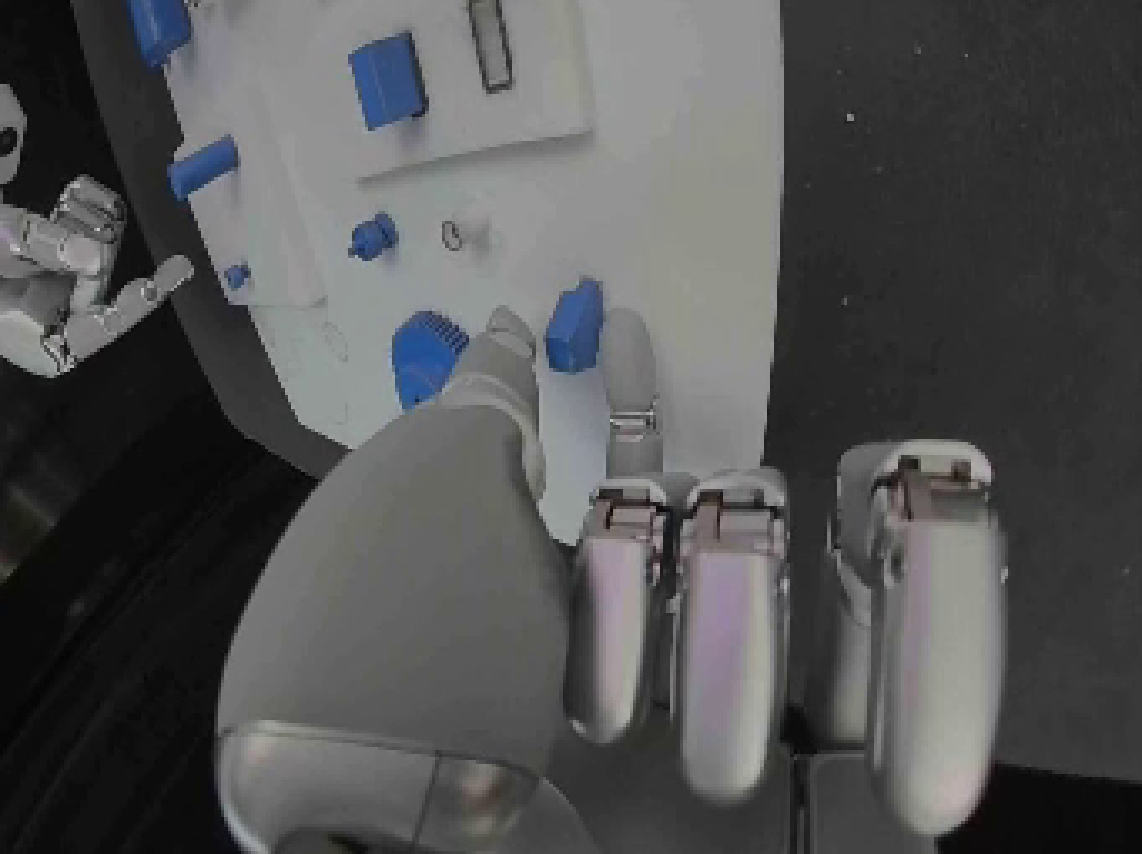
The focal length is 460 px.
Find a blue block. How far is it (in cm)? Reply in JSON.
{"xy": [390, 78], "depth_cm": 12.1}
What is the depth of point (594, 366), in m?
0.173
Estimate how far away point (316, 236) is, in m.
0.225
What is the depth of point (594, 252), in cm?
14.5
